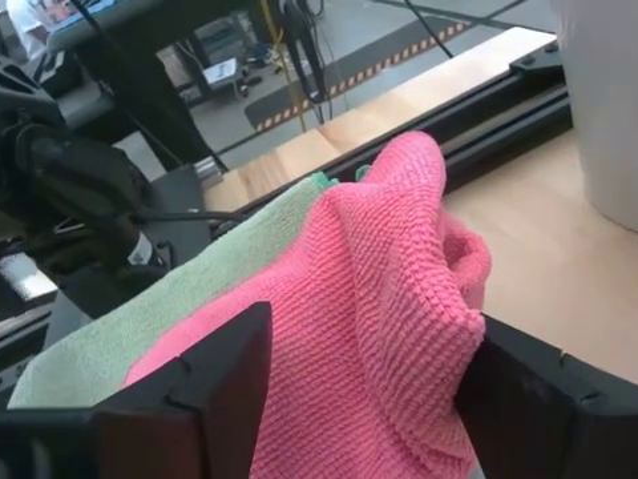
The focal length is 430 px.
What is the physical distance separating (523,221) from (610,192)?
0.148ft

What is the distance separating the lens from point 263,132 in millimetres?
2356

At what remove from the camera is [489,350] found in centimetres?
8.1

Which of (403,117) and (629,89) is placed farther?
(403,117)

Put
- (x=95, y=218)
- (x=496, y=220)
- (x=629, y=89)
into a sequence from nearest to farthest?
(x=629, y=89) < (x=95, y=218) < (x=496, y=220)

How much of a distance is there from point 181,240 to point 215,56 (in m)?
3.17

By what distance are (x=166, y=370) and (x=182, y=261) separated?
8.97 inches

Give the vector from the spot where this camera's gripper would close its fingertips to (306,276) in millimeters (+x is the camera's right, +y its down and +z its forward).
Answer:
(-13, -9, 8)

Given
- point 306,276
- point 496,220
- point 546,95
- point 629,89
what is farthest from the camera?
point 546,95

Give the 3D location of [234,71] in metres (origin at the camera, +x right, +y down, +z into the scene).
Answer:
(-0.567, -1.129, 2.893)

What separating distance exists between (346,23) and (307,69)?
2759 millimetres

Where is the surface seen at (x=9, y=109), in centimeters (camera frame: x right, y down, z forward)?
(-14.0, -5.9, 19.3)

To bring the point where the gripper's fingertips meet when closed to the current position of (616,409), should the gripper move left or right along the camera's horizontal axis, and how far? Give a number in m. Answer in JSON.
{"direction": "right", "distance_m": 0.030}

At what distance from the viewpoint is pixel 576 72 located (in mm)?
193

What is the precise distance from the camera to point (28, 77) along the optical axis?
0.709 ft

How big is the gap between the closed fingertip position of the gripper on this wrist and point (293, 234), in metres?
0.09

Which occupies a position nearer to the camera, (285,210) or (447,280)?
(447,280)

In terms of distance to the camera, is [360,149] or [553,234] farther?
[360,149]

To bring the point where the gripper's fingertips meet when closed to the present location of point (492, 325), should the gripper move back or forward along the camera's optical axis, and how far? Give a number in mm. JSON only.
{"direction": "back", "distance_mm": 21}

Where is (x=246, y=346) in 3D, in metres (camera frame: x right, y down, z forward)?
(-0.013, 0.020, 0.079)

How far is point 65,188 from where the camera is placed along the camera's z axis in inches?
8.05

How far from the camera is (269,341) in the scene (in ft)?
0.32

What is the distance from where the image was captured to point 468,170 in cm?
28.4

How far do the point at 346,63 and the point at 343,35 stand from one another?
0.60 meters

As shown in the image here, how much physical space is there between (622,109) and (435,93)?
0.22 meters

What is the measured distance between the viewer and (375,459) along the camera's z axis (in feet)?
0.34

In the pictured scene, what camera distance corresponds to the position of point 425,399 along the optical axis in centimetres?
9.3
